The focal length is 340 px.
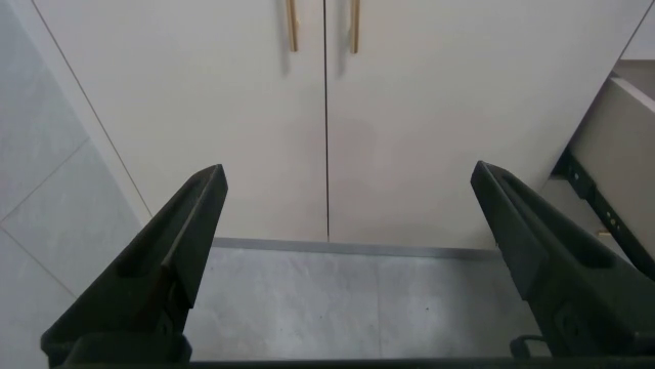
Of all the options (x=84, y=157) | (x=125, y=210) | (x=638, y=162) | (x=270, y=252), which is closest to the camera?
(x=638, y=162)

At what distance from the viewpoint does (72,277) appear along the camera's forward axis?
58.2cm

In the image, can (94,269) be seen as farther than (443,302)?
No

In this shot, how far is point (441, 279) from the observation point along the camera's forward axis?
79.9cm

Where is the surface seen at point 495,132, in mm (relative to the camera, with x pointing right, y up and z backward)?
(278, 89, -534)

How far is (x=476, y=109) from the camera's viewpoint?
0.508 meters

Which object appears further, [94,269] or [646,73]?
[94,269]

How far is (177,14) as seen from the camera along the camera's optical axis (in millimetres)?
446

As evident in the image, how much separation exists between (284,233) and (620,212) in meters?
0.580

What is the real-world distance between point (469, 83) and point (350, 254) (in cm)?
51.6

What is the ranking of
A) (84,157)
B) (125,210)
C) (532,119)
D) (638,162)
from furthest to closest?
(125,210) > (84,157) > (532,119) > (638,162)

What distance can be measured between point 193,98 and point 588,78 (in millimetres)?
585

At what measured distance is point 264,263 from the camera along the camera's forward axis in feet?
2.768

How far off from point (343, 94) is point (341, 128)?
0.197ft

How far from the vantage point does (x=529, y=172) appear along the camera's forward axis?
58.4cm

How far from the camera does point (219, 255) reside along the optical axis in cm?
86.0

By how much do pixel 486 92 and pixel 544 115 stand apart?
0.106 m

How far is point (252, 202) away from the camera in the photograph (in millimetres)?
687

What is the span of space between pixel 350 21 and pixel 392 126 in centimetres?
18.0

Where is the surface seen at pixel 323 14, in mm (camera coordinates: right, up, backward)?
(1, 224, -433)

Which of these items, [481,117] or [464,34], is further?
[481,117]

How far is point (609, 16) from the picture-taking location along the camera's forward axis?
41.1cm

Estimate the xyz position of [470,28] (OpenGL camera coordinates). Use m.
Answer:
(0.191, 0.207, -0.430)
